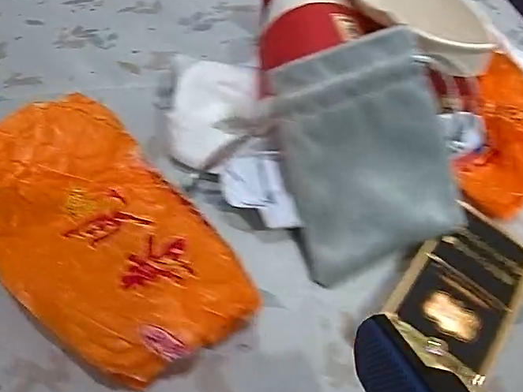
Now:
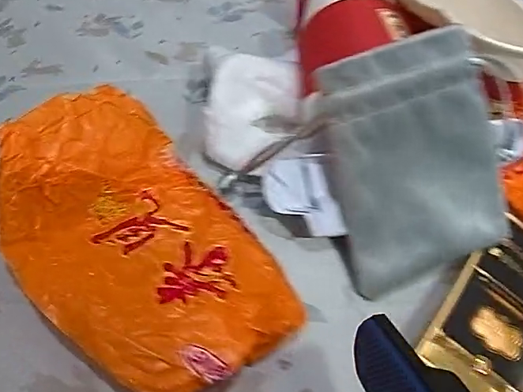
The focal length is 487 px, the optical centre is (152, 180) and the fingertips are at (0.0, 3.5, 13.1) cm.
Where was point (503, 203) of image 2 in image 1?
[456, 193]
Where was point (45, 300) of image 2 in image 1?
[20, 288]
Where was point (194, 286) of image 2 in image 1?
[154, 273]
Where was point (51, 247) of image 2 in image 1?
[26, 241]
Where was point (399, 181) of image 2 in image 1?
[349, 175]
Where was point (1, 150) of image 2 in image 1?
out of view
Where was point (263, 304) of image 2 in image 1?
[219, 290]
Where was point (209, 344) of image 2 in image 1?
[167, 324]
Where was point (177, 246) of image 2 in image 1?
[140, 238]
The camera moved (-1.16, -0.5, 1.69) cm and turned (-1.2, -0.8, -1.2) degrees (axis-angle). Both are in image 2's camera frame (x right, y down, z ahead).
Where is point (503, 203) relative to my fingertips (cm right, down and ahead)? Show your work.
Same point in image 1: (456, 193)
Lens distortion: too large to triangulate
Depth by eye ≈ 16.8 cm
Right of the camera ≈ 15.0 cm
Down from the camera ≈ 1.0 cm
From the fingertips = (right, down, depth) − fingertips = (15.0, 1.0, 16.8) − (0.0, 3.5, 13.1) = (15.0, -2.5, 3.7) cm
Between the fingers? no
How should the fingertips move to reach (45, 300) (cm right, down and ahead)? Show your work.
Same point in image 1: (20, 288)
Lens distortion: small
With the camera's turn undone = (20, 288) rotated by (1.2, 0.8, 1.2) degrees = (26, 274)
Parallax in y = 274 − 300 = -26 px
Pixels from centre = 274 − 180 = 94 px
Depth = (focal length × move down − pixels from centre × move ahead) ÷ parallax = (487 × (-0.5) − 94 × 1.69) ÷ (-26) = (-243.5 − 158.86) ÷ (-26) = -402.36 ÷ (-26) = 15.5 cm
Right of the camera ≈ -3.5 cm
Down from the camera ≈ 4.0 cm
From the fingertips = (right, down, depth) − fingertips = (-3.5, 4.0, 15.5) − (0.0, 3.5, 13.1) = (-3.5, 0.5, 2.4) cm
Between the fingers? no
